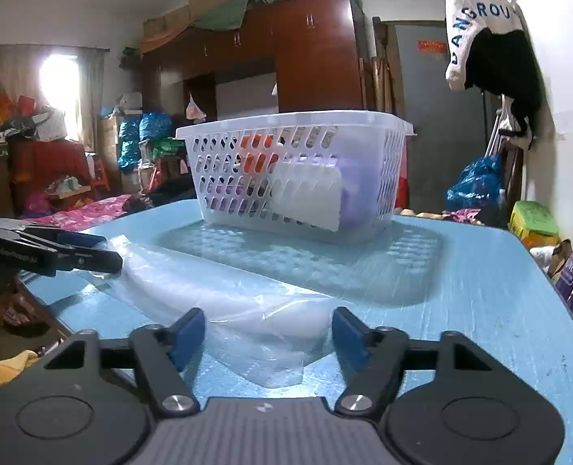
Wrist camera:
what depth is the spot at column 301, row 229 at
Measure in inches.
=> 13.0 inches
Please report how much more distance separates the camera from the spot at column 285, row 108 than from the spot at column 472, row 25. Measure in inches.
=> 70.1 inches
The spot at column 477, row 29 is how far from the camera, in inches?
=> 34.0 inches
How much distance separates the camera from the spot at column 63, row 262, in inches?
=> 7.3 inches
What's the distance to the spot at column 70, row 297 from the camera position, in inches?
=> 7.9 inches
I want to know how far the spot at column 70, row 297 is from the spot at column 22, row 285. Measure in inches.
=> 3.2 inches
